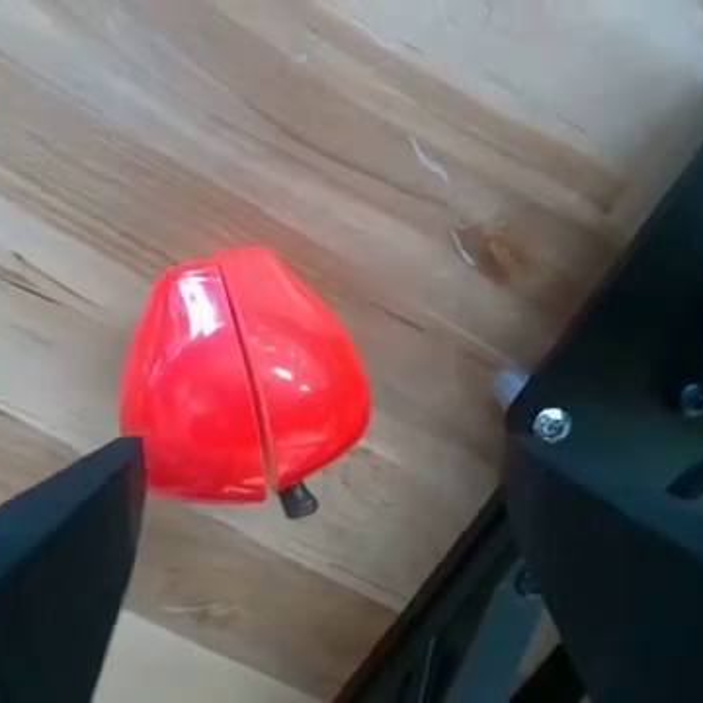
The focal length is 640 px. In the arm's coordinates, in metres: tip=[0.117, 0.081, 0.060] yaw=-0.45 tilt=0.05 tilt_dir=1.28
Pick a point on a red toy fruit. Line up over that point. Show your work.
Red toy fruit: pixel (245, 383)
Going straight down, the gripper lands at: (318, 406)
Error right in the picture ≈ -0.016 m
Error up in the picture ≈ 0.005 m
Picture right, in the arm's axes = (cos(yaw), sin(yaw)) = (cos(-0.45), sin(-0.45)) = (0.900, -0.435)
Picture up, in the arm's axes = (-sin(yaw), cos(yaw)) = (0.435, 0.900)
Move = error right × picture right + error up × picture up = -0.016 × (0.900, -0.435) + 0.005 × (0.435, 0.900) = (-0.012, 0.011) m
New position = tip + move = (0.117, 0.081) + (-0.012, 0.011) = (0.105, 0.092) m
Distance to move = √((-0.012)² + 0.011²) = 0.016 m
Lined up before moving (within 0.02 m)? 0.016 < 0.02, so yes
